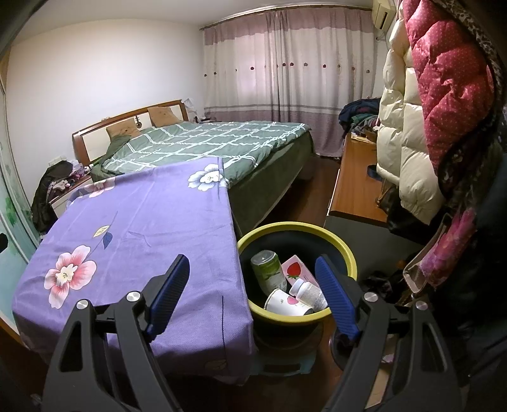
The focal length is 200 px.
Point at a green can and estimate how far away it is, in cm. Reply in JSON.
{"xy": [268, 270], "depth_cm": 37.8}
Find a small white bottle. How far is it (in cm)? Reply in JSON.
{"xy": [309, 293], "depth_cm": 34.8}
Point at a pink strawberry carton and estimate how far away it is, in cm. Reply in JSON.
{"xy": [296, 269], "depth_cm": 40.9}
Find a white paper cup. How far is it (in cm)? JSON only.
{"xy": [284, 303], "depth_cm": 34.0}
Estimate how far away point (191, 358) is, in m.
0.16
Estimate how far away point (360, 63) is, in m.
1.89
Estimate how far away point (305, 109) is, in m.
2.63
